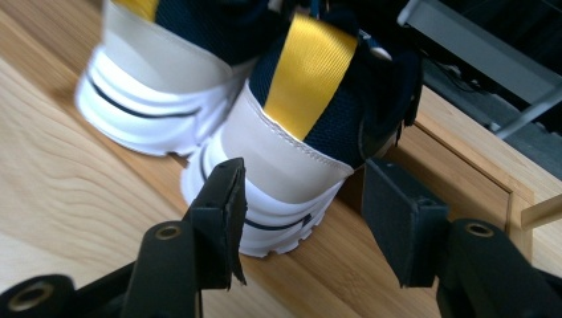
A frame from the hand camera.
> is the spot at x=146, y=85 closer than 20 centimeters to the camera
Yes
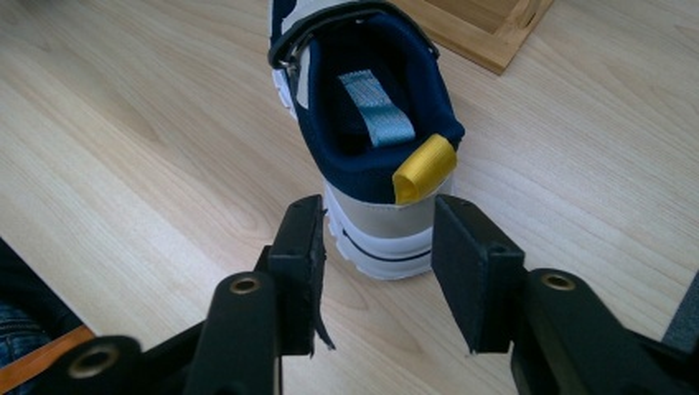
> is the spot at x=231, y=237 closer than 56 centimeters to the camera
Yes
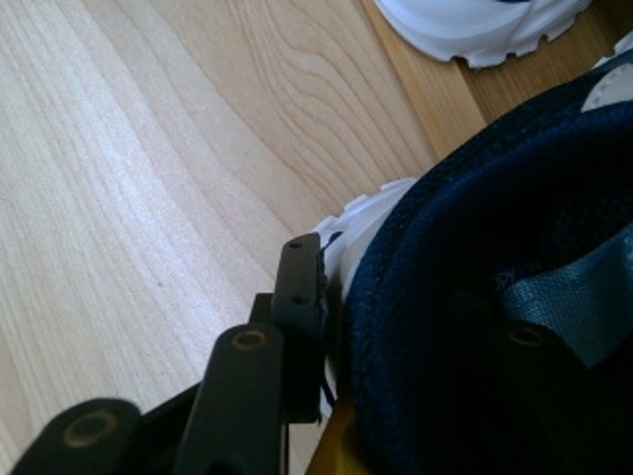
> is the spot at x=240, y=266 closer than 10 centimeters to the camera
No
